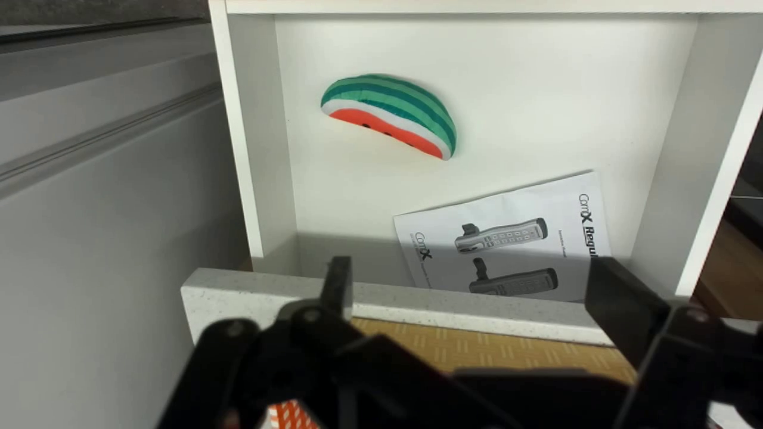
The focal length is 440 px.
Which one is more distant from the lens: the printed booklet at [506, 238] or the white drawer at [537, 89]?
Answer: The printed booklet is the more distant one.
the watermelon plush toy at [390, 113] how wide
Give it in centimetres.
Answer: roughly 5.4 centimetres
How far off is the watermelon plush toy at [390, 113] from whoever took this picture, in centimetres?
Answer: Close to 40.0 centimetres.
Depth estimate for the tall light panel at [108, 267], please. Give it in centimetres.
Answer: I'd say 40.0 centimetres.
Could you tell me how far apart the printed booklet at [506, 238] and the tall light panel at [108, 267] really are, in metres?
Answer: About 0.389 metres.
